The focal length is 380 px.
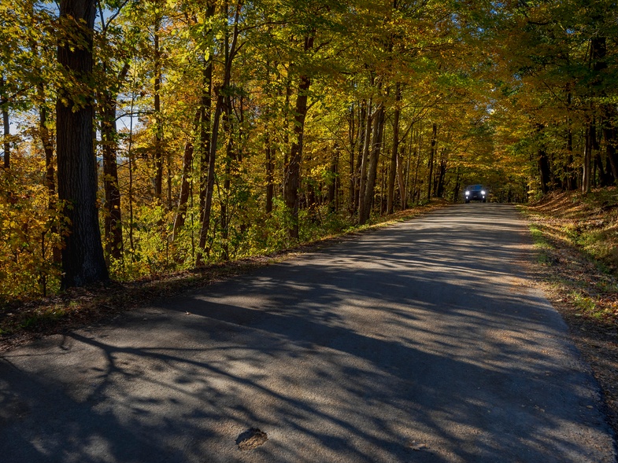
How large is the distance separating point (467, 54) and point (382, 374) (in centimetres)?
1446

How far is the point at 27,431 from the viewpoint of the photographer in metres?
2.76

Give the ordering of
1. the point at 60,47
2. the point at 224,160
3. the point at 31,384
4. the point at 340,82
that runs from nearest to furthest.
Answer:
the point at 31,384
the point at 60,47
the point at 224,160
the point at 340,82

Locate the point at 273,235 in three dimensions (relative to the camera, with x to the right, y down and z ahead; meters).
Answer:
(-1.21, 0.14, 13.11)

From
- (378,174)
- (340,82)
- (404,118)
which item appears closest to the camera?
(340,82)

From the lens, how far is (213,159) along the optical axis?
8819 mm

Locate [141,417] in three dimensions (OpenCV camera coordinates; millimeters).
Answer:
(-1284, 1431, 2925)

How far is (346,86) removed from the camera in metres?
13.5

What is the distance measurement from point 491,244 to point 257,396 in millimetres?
9533

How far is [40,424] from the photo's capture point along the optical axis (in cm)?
285

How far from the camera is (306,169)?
2095 centimetres

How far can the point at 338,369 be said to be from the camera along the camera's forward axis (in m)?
3.65

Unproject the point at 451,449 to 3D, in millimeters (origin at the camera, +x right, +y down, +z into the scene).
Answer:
(962, 1473, 2558)

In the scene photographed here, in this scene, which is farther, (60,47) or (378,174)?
(378,174)

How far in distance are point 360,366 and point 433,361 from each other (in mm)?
760

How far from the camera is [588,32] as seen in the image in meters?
12.4

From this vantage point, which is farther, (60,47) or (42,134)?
(42,134)

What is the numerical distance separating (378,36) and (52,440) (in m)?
14.1

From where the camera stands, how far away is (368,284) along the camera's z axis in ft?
22.0

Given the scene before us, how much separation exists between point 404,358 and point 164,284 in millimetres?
4381

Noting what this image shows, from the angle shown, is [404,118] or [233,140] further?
[404,118]

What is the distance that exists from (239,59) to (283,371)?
855 cm

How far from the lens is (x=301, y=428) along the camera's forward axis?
2.77 m
